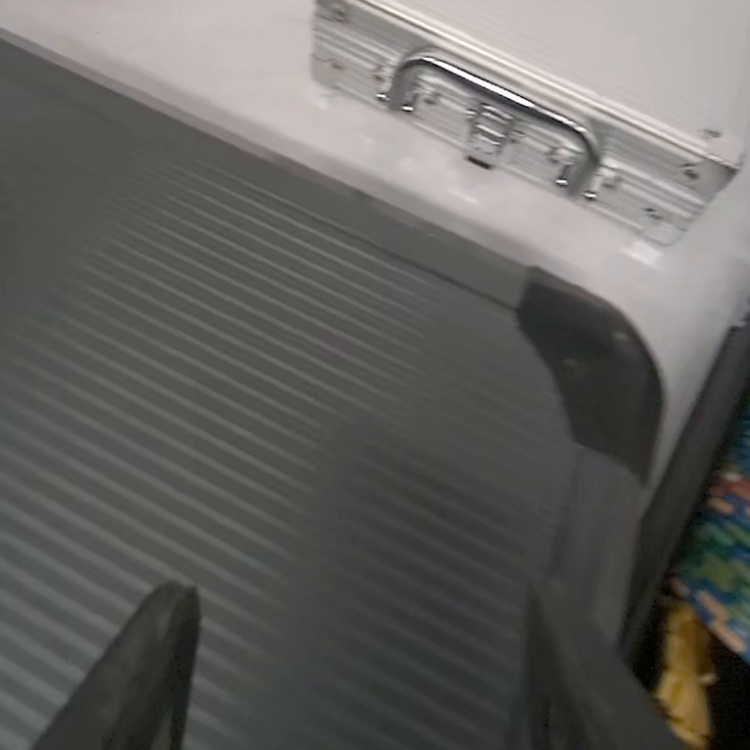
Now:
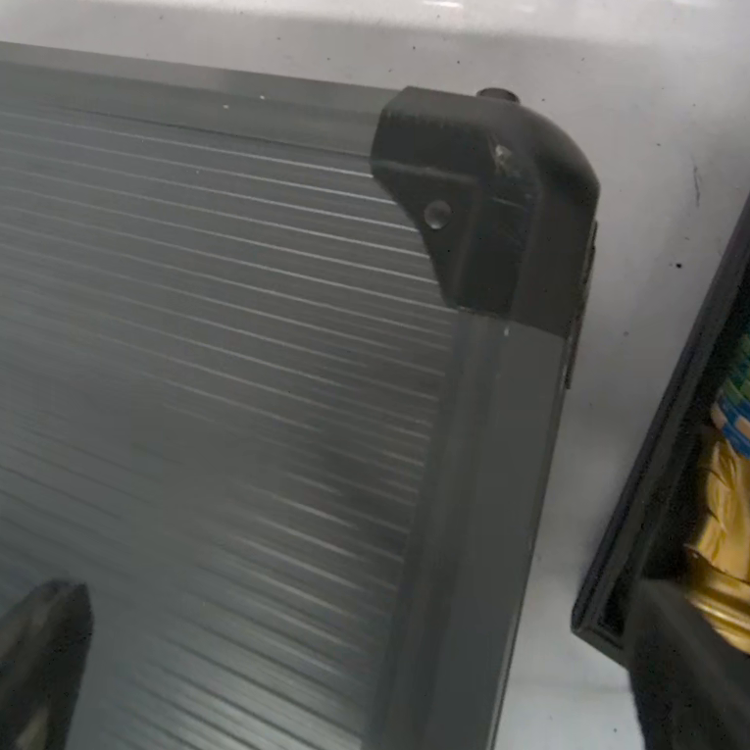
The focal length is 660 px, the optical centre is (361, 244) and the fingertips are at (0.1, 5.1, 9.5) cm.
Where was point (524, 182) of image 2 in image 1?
[635, 363]
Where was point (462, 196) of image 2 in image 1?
[589, 360]
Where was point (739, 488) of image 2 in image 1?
[691, 651]
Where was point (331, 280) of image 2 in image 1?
[469, 394]
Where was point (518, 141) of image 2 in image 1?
[630, 333]
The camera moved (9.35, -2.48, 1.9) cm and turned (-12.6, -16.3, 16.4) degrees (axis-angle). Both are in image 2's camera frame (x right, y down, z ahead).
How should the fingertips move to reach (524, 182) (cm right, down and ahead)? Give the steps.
Match in image 1: (635, 363)
Lens distortion: small
With the camera's turn undone = (635, 363) rotated by (12.6, 16.3, -16.4) degrees = (896, 98)
Parallax in x = 896 - 524 = 372 px
Pixels from centre = 896 - 361 = 535 px
Depth = (focal length * move right - pixels from centre * move ahead) / parallax = (660 * 9.35 - 535 * 1.9) / 372 = (6171 - 1016.5) / 372 = 5154.5 / 372 = 13.9 cm
Right of the camera = (x - centre x) * depth / focal length = (524 - 361) * 13.9 / 660 = 3.4 cm
Down from the camera = (y - centre y) * depth / focal length = (182 - 244) * 13.9 / 660 = -1.3 cm
From the fingertips = (right, down, depth) - fingertips = (3.4, -1.3, 13.9) - (0.1, 5.1, 9.5) = (3.3, -6.4, 4.4) cm
Between the fingers? no
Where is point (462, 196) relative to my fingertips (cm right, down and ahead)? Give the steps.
Match in image 1: (589, 360)
Lens distortion: small
With the camera's turn undone = (589, 360) rotated by (12.6, 16.3, -16.4) degrees = (833, 112)
Parallax in x = 833 - 462 = 371 px
Pixels from centre = 833 - 361 = 472 px
Depth = (focal length * move right - pixels from centre * move ahead) / parallax = (660 * 9.35 - 472 * 1.9) / 371 = (6171 - 896.8) / 371 = 5274.2 / 371 = 14.2 cm
Right of the camera = (x - centre x) * depth / focal length = (462 - 361) * 14.2 / 660 = 2.2 cm
Down from the camera = (y - centre y) * depth / focal length = (196 - 244) * 14.2 / 660 = -1.0 cm
From the fingertips = (right, down, depth) - fingertips = (2.2, -1.0, 14.2) - (0.1, 5.1, 9.5) = (2.1, -6.1, 4.7) cm
Between the fingers? no
